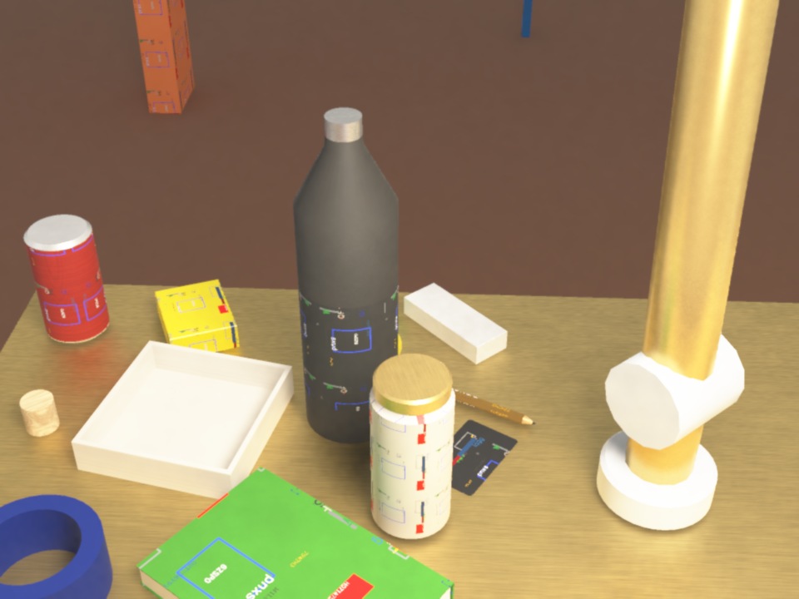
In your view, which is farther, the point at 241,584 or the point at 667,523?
the point at 667,523

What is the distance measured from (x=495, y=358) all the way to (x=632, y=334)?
0.154 metres

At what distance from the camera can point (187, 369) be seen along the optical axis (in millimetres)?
1037

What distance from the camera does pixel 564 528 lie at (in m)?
0.878

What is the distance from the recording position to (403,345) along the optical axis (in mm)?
1084

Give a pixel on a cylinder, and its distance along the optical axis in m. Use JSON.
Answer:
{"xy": [39, 413], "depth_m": 0.954}

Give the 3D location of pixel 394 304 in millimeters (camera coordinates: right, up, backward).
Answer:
(-5, -4, -903)

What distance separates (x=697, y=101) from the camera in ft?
2.259

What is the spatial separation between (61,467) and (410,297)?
15.62 inches

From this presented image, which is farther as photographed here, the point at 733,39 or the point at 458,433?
the point at 458,433

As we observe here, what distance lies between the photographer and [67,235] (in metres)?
1.029

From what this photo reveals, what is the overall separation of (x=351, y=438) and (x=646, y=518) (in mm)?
273

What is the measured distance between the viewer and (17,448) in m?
0.957

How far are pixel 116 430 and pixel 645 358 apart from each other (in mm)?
490

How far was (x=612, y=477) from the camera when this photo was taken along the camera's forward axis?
0.881 m

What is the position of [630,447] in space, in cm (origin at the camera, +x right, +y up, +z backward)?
(19.6, -12.5, -87.9)

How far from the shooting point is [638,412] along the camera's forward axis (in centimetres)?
83.0

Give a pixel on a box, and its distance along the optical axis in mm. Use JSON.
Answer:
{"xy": [197, 317], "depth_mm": 1076}

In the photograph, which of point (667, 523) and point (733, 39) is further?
point (667, 523)
